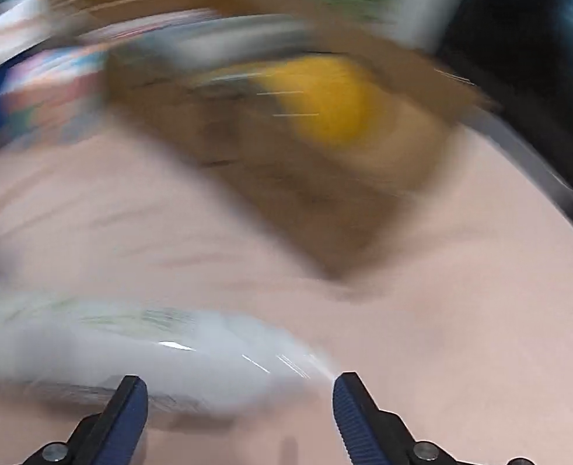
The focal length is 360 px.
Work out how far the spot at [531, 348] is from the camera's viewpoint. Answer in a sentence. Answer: The camera is 25.2 centimetres from the spot at [531, 348].
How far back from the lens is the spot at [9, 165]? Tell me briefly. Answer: 20.2 centimetres or so.
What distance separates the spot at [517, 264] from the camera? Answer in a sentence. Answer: Its depth is about 32.2 centimetres.
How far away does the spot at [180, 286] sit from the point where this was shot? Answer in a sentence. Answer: It's roughly 18.7 centimetres from the lens.
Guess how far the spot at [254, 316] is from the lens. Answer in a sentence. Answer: It's 18.9 centimetres away.
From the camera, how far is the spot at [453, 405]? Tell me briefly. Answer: Estimated at 19.1 centimetres.
